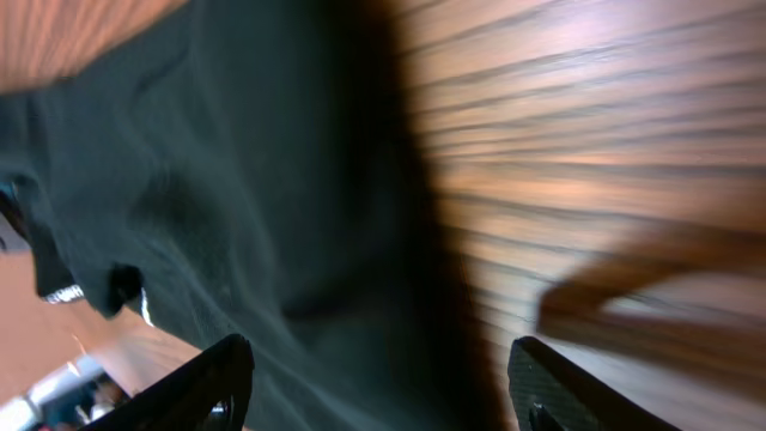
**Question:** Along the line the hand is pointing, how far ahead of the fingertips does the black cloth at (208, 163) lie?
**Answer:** 69 millimetres

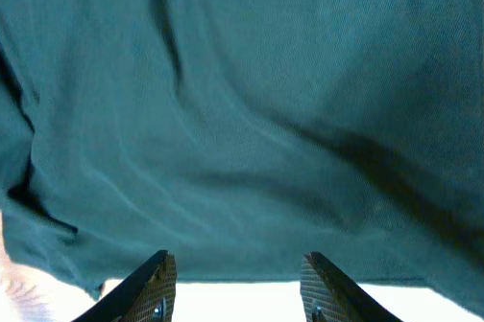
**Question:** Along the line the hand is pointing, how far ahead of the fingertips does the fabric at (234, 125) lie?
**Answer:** 135 millimetres

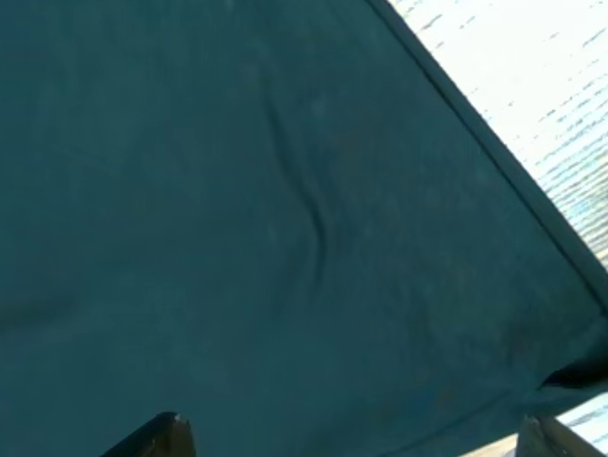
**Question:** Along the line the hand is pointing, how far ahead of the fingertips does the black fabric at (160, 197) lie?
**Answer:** 225 millimetres

